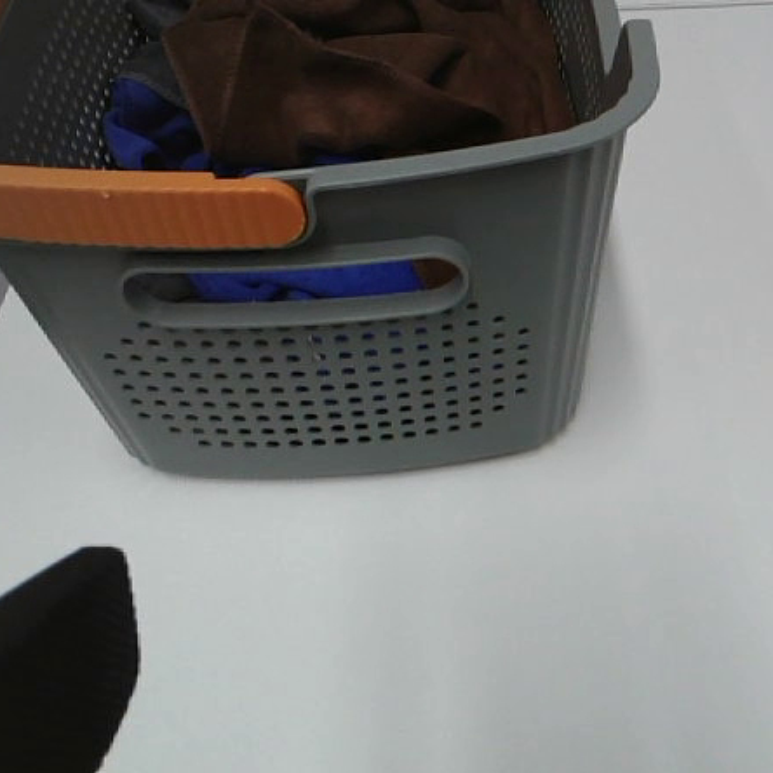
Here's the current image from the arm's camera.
the reddish-brown plush towel at (291, 82) up/down offset (gripper frame): Up 5.8 centimetres
Camera frame vertical offset sign from the gripper's centerline for the blue cloth at (152, 131): Up
lateral correction for the orange handle at (174, 209): Left
the reddish-brown plush towel at (291, 82) left/right of gripper: Left
the orange handle at (174, 209) forward offset from the fingertips along the gripper's axis: 16.5 centimetres
end effector tip to the grey perforated basket at (465, 369) distance: 23.7 centimetres
forward reach from the jaw tips to the blue cloth at (152, 131): 39.5 centimetres
L/R offset from the jaws to the blue cloth at (152, 131): Left 17.4 centimetres
